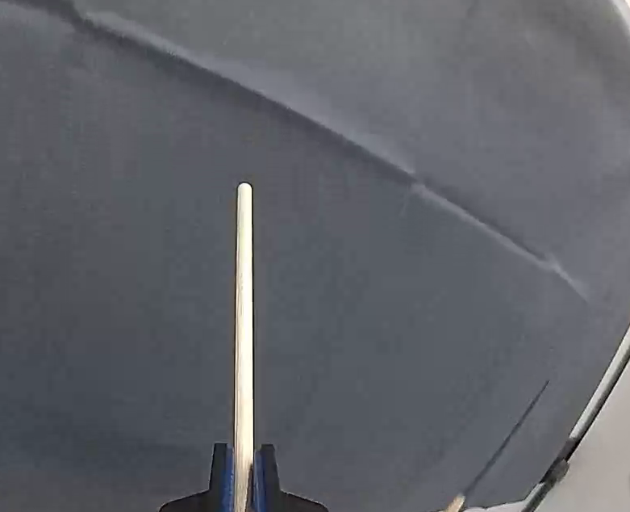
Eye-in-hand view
### How far is the spot at (320, 403) from me, looking through this camera? Answer in a sentence.
It's 33.2 cm away.

### Can you measure the spot at (177, 11) to the spot at (431, 134)? Tell me briefly.
Looks like 16.6 cm.

### Please give distance of the spot at (10, 371) from the spot at (320, 403). Tell me briefly.
Straight line: 20.4 cm.

### What distance is the spot at (502, 60) from the camera at? Answer in a sentence.
It's about 30.8 cm away.

### Tell me the distance from the viewpoint to the spot at (142, 306). Tell me briefly.
Maybe 23.4 cm.

### How far off is the spot at (431, 134) from whoever took this picture? Tell me briefly.
Depth: 29.4 cm.

### Tell me how much more distant the spot at (548, 40) is than the spot at (177, 11). Tell me briefly.
About 13.6 cm.

